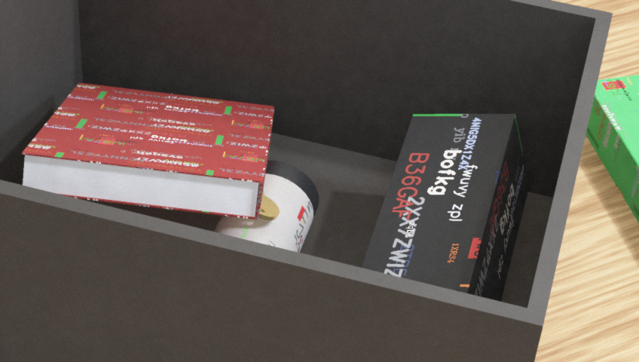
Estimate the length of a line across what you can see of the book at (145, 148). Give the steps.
Physical size ≈ 14.6 cm
Endpoints: (36, 135), (266, 163)
Apparent size = √((266 − 36)² + (163 − 135)²) = 232 px
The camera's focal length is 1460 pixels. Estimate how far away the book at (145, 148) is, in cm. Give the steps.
Depth = focal length × physical size ÷ apparent size = 1460 × 14.6 ÷ 232 = 91.9 cm
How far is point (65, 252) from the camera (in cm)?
84.8
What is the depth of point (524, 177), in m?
1.04
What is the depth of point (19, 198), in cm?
82.8
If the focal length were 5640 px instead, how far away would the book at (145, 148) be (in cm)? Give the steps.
Depth = focal length × physical size ÷ apparent size = 5640 × 14.6 ÷ 232 = 354.9 cm
